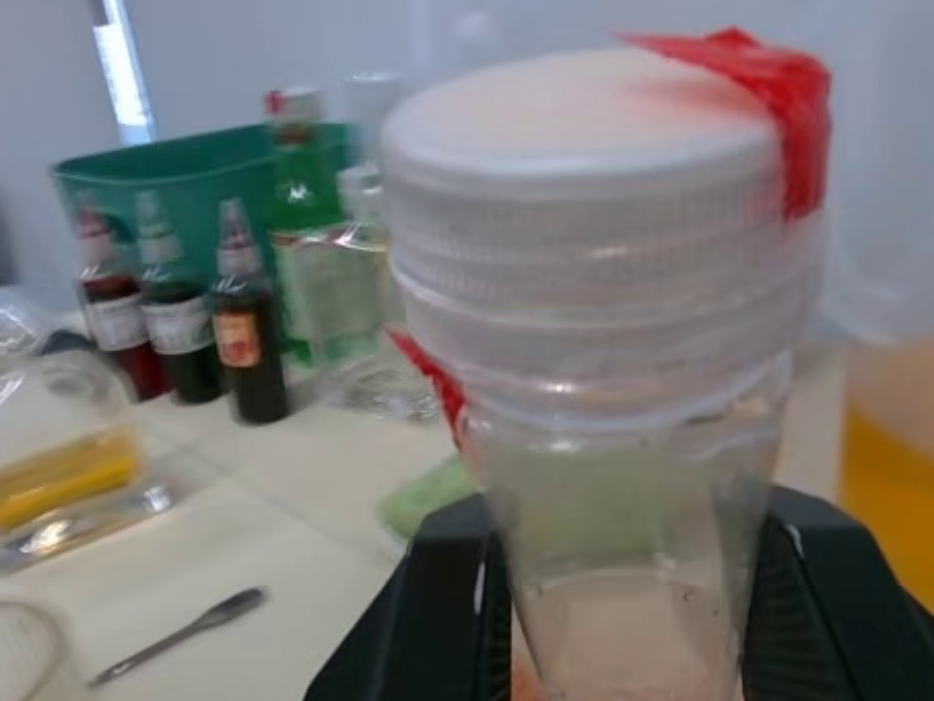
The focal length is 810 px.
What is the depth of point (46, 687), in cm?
21.7
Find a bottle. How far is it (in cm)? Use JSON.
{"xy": [178, 314], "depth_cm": 54.3}
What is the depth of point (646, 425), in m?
0.066
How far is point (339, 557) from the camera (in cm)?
41.4
